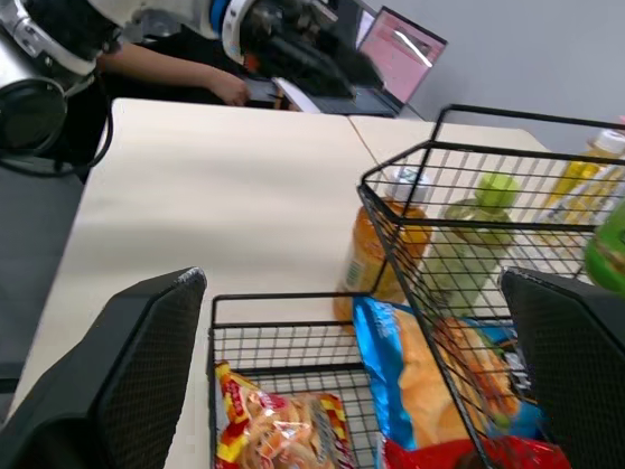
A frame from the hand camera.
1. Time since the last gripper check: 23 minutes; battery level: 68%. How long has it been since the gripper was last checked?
It has been 23 minutes since the last gripper check.
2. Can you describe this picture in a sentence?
Black gripper fingers reach toward wire baskets holding packaged snacks and bottles, with part of a robot arm, a person's arm and a computer in the background.
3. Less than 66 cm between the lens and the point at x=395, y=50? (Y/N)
N.
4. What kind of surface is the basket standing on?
It is standing on a pale, light-coloured tabletop.
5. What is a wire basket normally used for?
Holding and organising items
